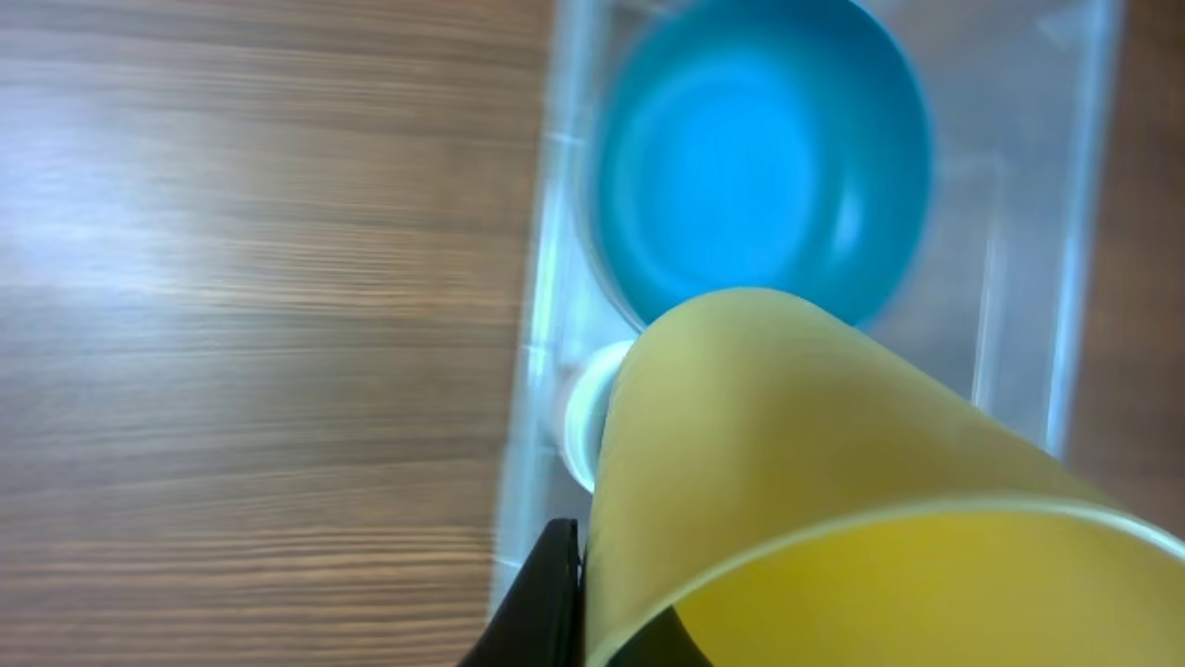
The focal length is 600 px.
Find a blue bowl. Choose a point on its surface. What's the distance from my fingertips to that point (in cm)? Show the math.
Where the fingertips would meet: pixel (588, 547), depth ≈ 9.5 cm
Blue bowl: pixel (760, 188), depth ≈ 37.8 cm
Forward = object depth - fingertip depth = 37.8 - 9.5 = 28.3 cm
Right of the fingertips ≈ 10.5 cm
Down from the fingertips ≈ -12.6 cm
Distance = sqrt(forward^2 + right^2 + down^2) = sqrt(28.3^2 + 10.5^2 + (-12.6)^2) = 32.7 cm
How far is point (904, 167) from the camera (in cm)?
34.4
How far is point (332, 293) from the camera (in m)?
0.33
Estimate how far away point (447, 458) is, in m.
0.35
